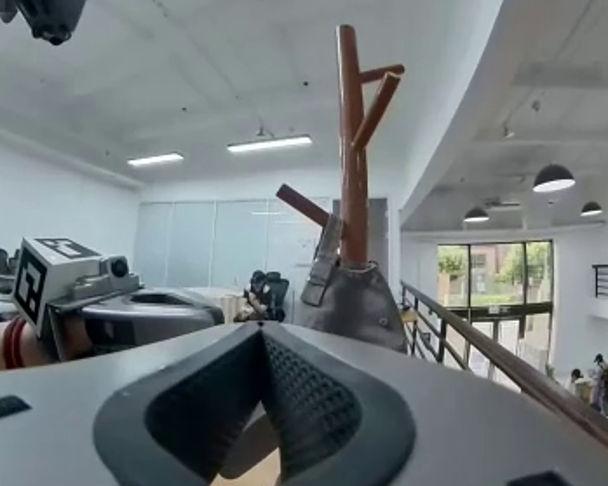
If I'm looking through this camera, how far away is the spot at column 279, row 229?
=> 433.0 centimeters
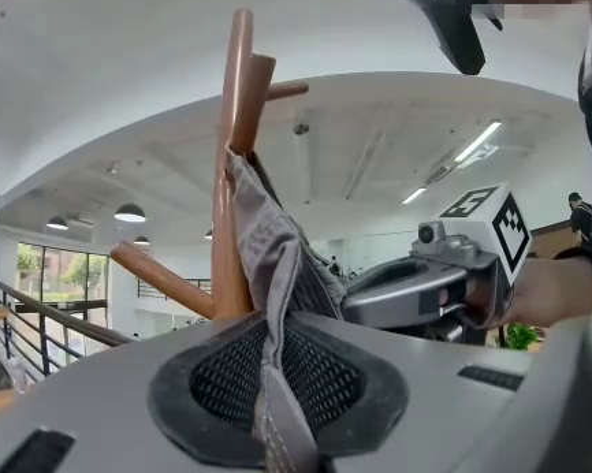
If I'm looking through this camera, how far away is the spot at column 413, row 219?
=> 614.1 centimeters
